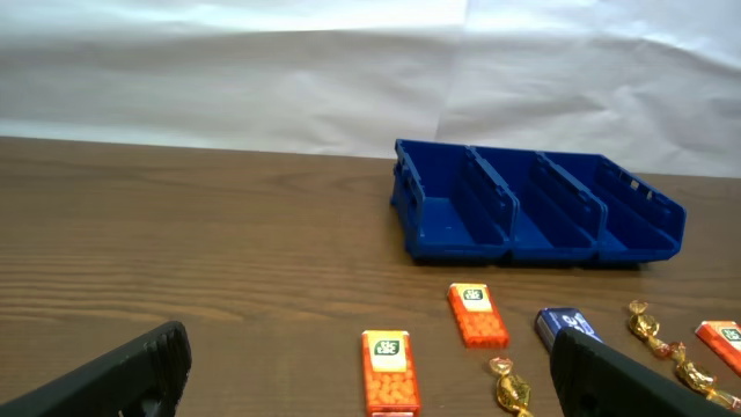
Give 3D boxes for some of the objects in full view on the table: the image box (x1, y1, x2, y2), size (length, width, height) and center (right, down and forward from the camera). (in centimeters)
- orange tic tac box: [448, 284, 509, 349]; [5.7, 3.7, 1.7]; [9.3, 9.6, 33.4] cm

